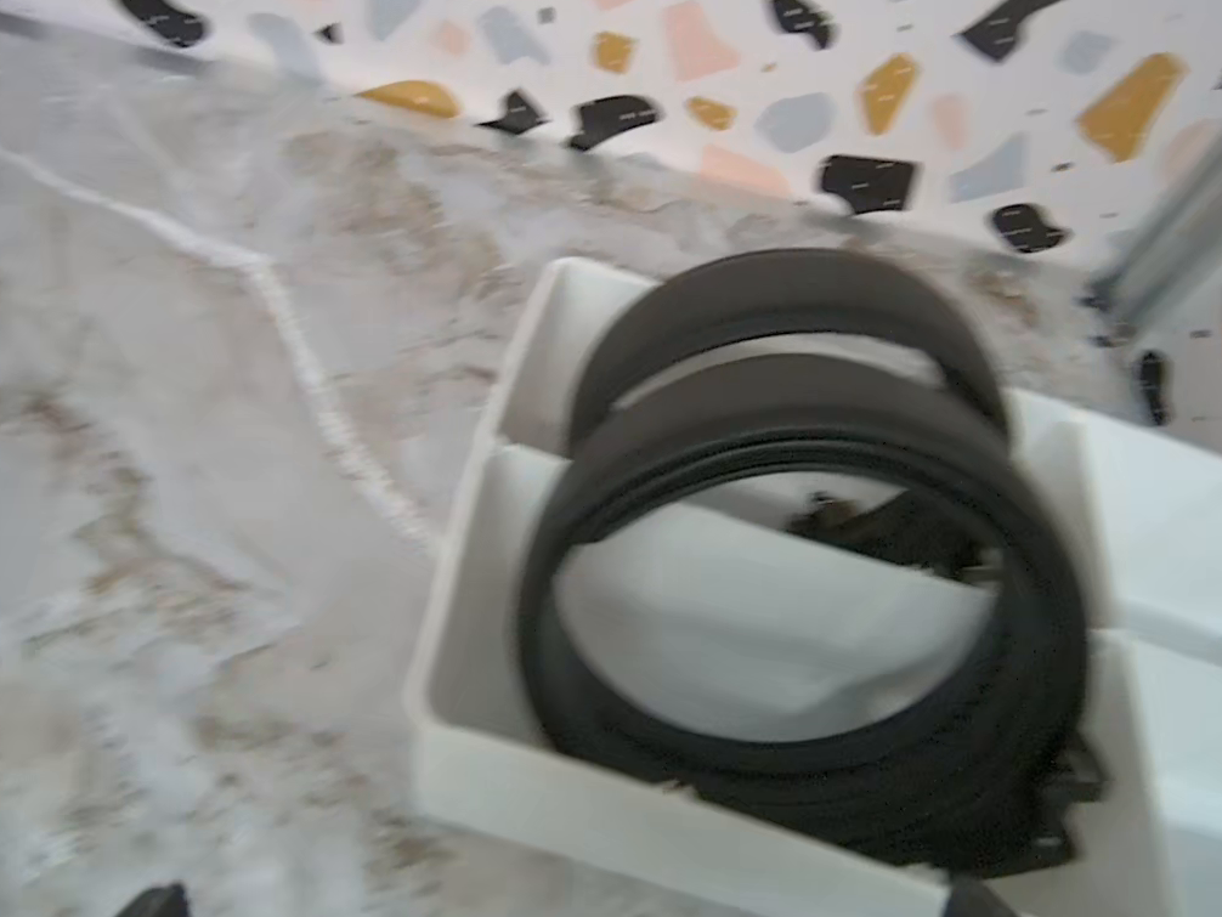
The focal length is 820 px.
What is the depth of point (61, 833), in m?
0.23
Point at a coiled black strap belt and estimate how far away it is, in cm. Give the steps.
Pixel: (944, 786)
Opposite edges: (547, 503), (1085, 683)
Apparent size = √((1085 − 547)² + (683 − 503)²) = 567 px
Actual size ≈ 14.1 cm
Distance from the camera = focal length × actual size / apparent size = 820 × 14.1 / 567 = 20.4 cm
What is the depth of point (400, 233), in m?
0.38
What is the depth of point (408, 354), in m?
0.34
